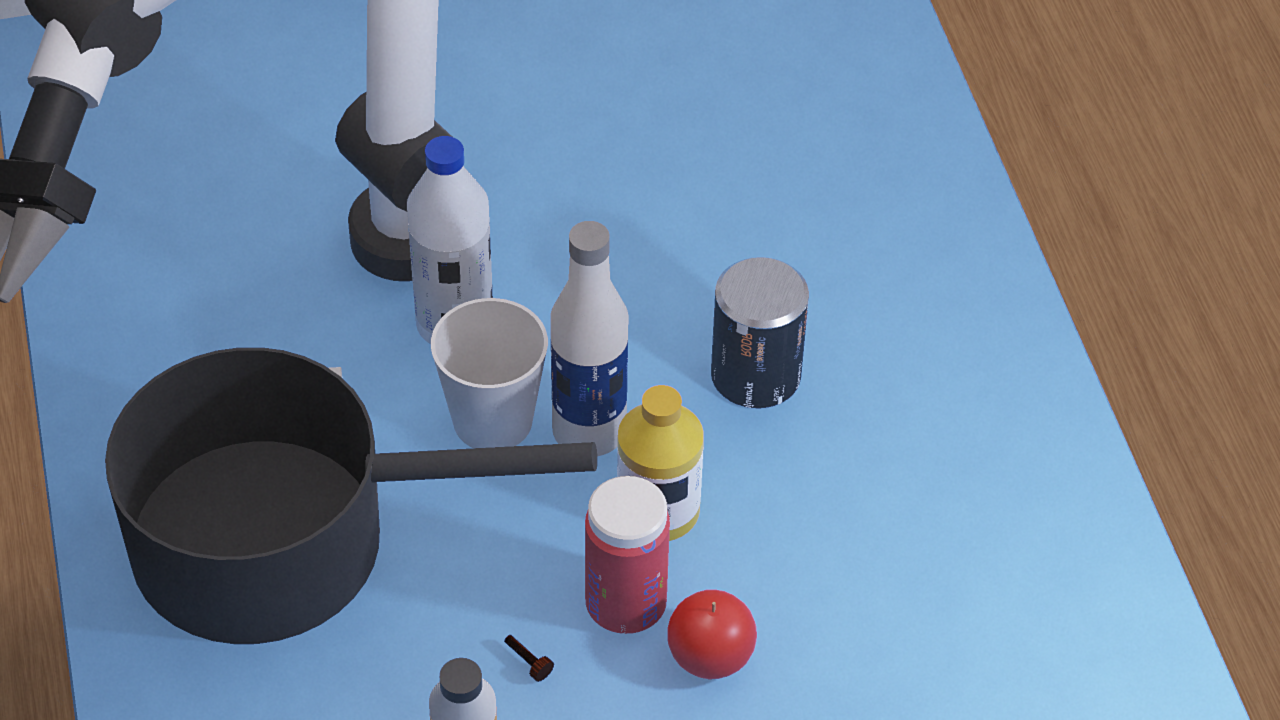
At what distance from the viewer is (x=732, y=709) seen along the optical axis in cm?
202.6

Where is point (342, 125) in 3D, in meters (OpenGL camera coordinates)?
(-0.242, 0.191, -2.216)

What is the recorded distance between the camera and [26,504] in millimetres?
3266

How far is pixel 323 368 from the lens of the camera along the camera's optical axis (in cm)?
207.9

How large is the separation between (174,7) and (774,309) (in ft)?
2.314

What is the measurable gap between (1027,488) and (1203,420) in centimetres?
127.5

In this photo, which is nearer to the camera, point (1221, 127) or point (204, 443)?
point (204, 443)

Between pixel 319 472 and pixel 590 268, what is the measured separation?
30.0 centimetres

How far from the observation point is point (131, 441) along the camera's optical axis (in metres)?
2.076

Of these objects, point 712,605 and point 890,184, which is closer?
point 712,605

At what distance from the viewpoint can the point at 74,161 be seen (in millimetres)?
2371

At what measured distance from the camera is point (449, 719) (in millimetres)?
1920

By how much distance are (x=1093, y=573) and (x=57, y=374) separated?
0.848 m

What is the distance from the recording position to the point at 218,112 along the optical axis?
2.411 metres

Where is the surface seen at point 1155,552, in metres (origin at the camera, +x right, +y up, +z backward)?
(0.402, -0.150, -2.122)

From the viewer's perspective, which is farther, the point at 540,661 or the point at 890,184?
the point at 890,184

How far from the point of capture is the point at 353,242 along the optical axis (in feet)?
7.492
